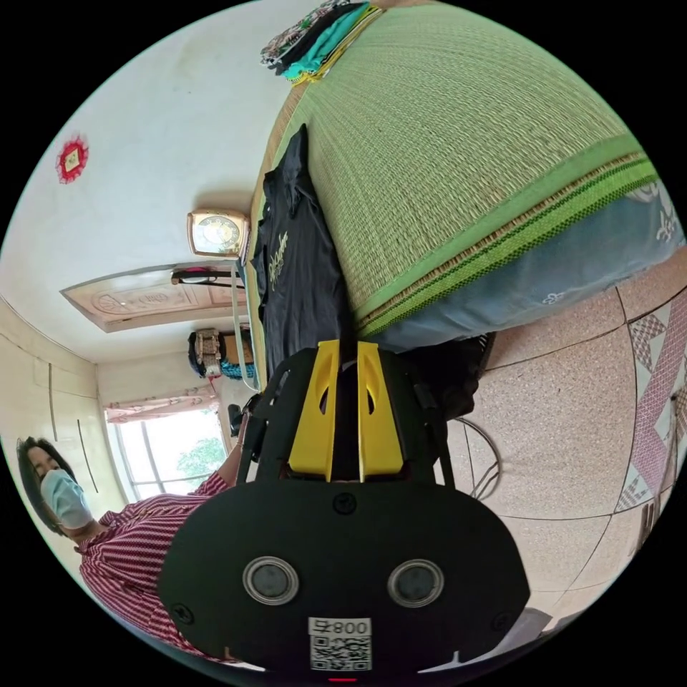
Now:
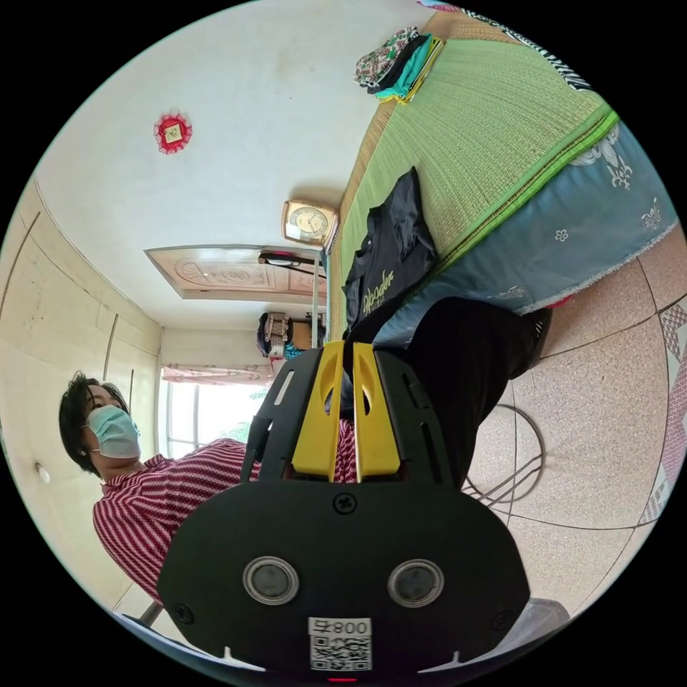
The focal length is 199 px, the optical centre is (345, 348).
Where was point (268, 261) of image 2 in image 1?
[182, 280]
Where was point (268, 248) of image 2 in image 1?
[179, 266]
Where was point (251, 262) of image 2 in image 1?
[165, 283]
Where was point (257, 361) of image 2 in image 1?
[196, 384]
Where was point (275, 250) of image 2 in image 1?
[188, 267]
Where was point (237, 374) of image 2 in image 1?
[179, 402]
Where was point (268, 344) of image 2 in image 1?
[201, 366]
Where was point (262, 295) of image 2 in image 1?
[186, 314]
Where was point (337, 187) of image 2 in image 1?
[244, 189]
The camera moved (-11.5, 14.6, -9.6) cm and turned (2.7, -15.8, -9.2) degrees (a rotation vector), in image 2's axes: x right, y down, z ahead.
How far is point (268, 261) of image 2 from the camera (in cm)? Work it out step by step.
In image 1: (182, 280)
Lens distortion: too large to triangulate
Depth by eye: about 165.2 cm
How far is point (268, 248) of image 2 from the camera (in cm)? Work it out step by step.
In image 1: (179, 266)
Lens distortion: too large to triangulate
Depth by eye: about 159.2 cm
